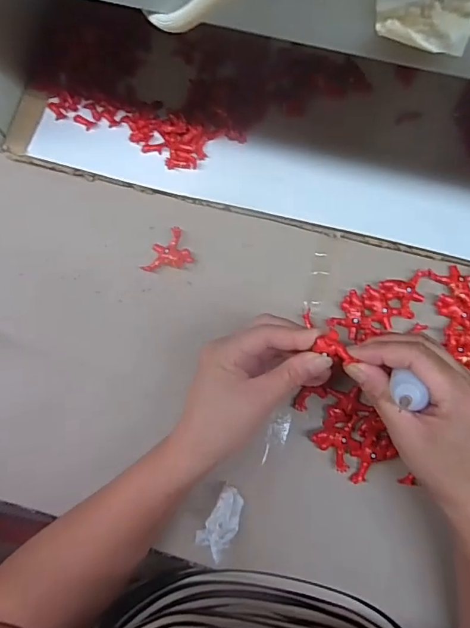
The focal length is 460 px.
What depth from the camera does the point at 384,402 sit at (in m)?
0.309

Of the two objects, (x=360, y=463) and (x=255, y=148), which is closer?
(x=360, y=463)

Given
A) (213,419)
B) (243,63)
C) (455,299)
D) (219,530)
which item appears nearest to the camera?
(213,419)

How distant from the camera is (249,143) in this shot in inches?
17.22

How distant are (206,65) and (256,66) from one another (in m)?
0.049

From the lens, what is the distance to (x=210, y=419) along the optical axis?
0.316 metres

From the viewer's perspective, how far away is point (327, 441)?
1.264ft

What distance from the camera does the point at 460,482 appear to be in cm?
30.0

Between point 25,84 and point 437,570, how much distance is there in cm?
56.7

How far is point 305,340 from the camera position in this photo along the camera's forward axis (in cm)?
32.1

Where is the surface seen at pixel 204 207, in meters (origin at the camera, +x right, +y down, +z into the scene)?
(-0.029, -0.100, 0.430)

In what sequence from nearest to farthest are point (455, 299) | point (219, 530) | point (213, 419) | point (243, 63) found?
point (213, 419)
point (219, 530)
point (455, 299)
point (243, 63)

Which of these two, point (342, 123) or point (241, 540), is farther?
point (342, 123)

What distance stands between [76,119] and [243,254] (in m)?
0.205

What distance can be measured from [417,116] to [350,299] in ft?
0.609

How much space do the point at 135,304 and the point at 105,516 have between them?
0.180m

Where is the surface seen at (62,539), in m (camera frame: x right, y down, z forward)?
(-0.126, 0.165, 0.337)

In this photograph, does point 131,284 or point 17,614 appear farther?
point 131,284

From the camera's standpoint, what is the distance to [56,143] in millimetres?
436

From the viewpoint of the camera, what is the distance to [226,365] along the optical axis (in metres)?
0.320

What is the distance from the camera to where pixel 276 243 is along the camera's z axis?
428 mm

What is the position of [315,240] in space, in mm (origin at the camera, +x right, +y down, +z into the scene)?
(75, -68, 427)

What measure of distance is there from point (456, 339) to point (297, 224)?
17.2 cm
